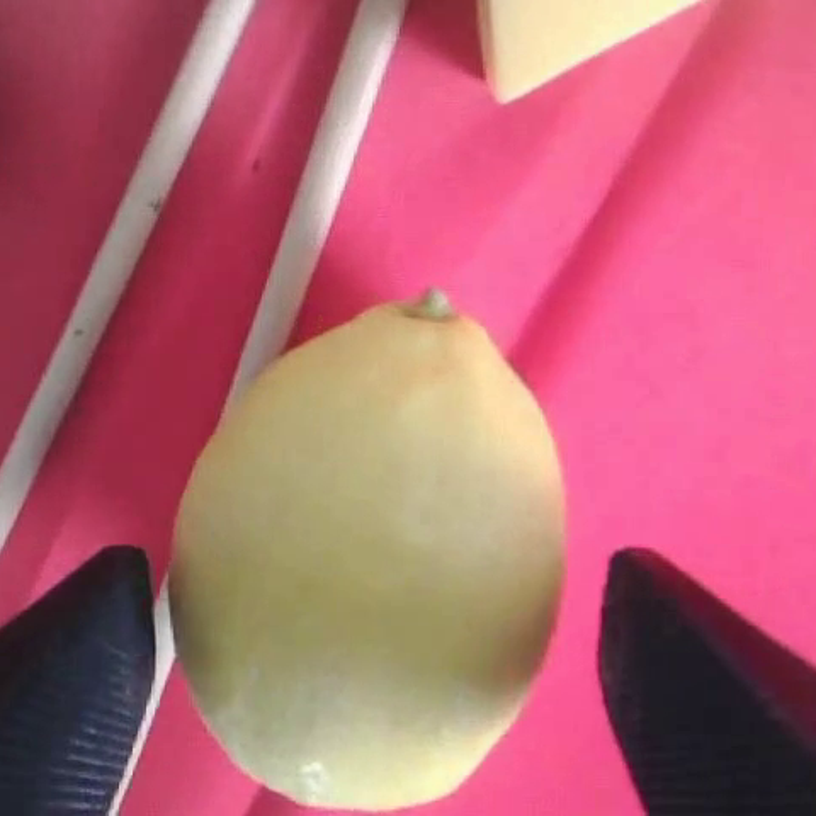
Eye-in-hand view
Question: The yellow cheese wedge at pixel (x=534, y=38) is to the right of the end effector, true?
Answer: yep

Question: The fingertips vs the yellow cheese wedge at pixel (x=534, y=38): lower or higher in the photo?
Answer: In the photo, the fingertips appear lower than the yellow cheese wedge at pixel (x=534, y=38).

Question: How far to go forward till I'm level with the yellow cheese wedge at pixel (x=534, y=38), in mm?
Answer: It's 7 millimeters.

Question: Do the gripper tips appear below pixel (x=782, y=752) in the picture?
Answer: Nope.

